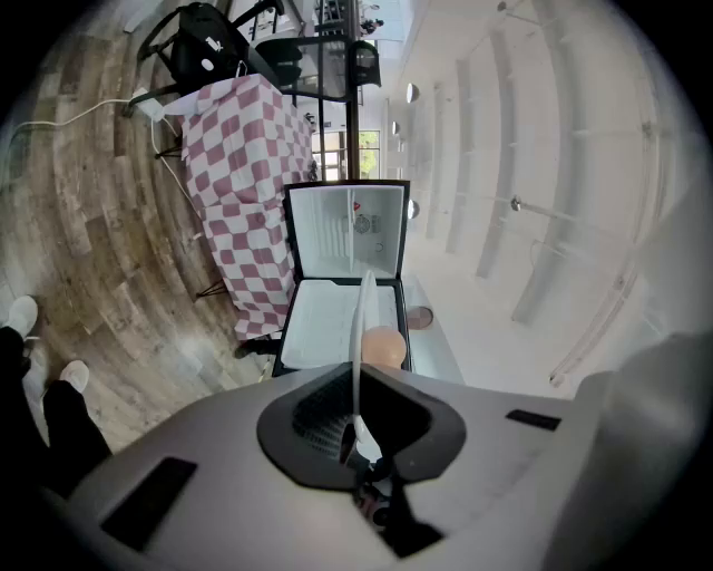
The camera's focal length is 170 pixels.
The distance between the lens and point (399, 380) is 7.8 cm.
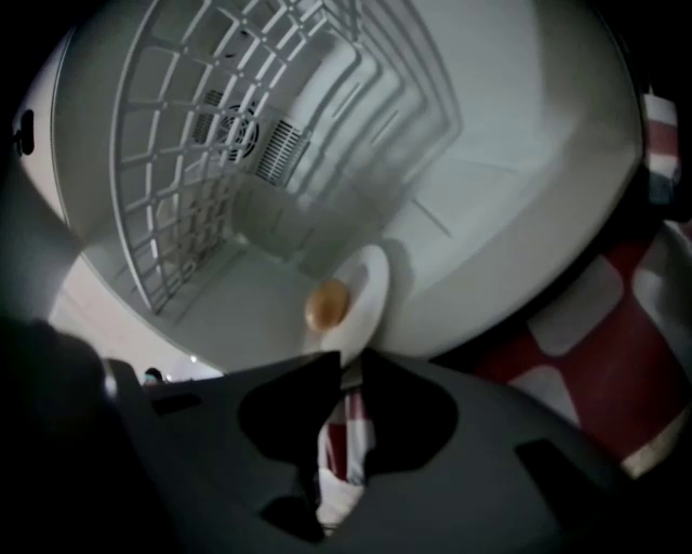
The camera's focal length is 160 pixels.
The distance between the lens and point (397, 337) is 10.6 cm.
